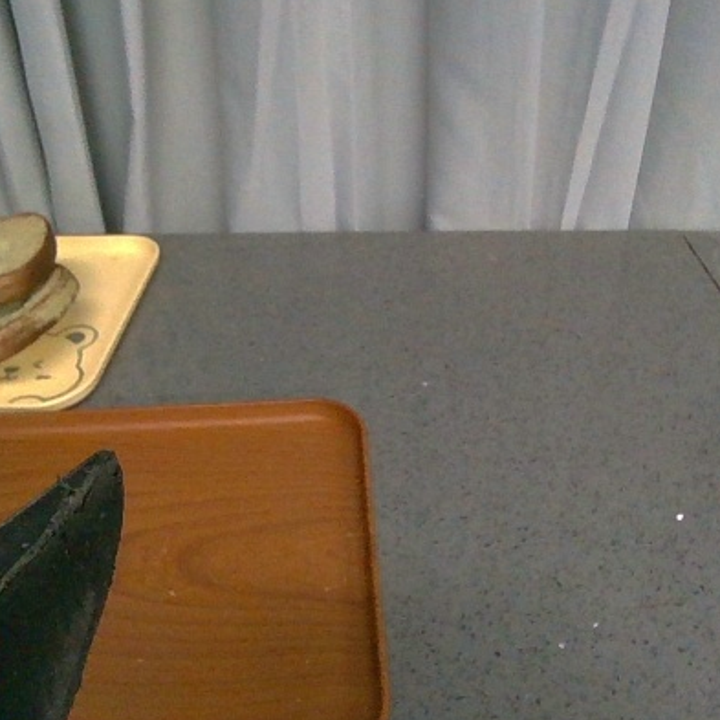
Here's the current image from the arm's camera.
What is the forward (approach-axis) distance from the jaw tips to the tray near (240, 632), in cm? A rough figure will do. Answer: About 14 cm.
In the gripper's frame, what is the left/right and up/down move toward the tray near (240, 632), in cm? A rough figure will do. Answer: 7 cm to the left and 23 cm down.
